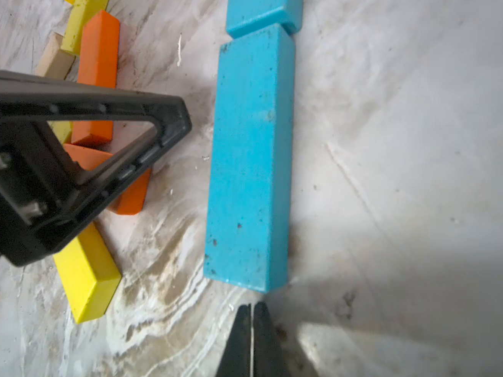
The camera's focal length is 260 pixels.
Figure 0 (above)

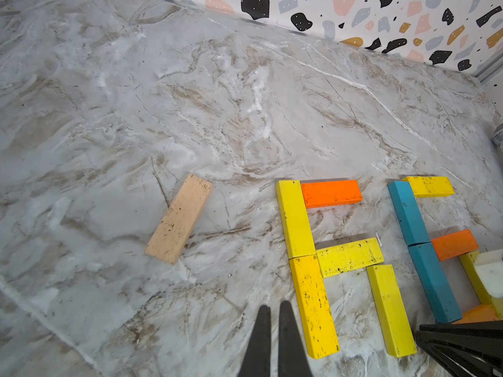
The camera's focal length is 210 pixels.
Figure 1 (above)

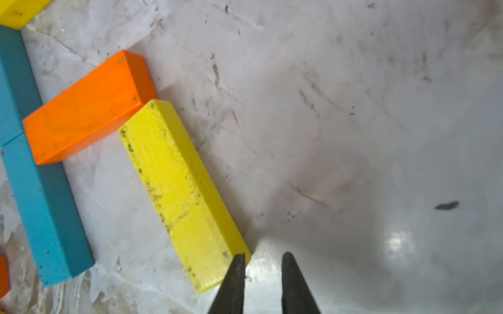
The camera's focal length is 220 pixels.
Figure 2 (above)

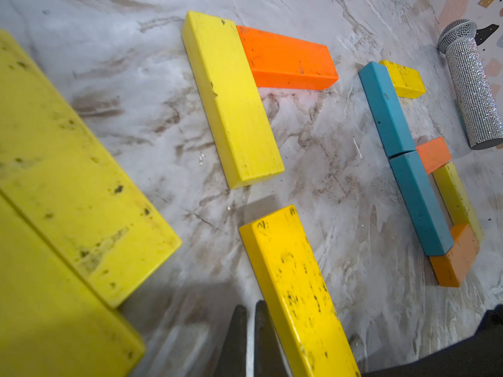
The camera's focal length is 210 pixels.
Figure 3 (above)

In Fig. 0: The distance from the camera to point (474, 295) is 7 cm.
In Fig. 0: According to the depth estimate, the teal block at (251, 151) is 9 cm from the camera.
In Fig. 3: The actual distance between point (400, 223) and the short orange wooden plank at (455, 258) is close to 6 cm.
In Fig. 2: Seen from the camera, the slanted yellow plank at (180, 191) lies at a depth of 11 cm.
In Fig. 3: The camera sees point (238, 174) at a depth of 10 cm.
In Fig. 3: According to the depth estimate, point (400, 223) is 19 cm from the camera.
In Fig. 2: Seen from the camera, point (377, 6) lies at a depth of 8 cm.
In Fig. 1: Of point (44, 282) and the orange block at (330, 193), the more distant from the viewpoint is the orange block at (330, 193).
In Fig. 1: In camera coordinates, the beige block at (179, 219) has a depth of 22 cm.
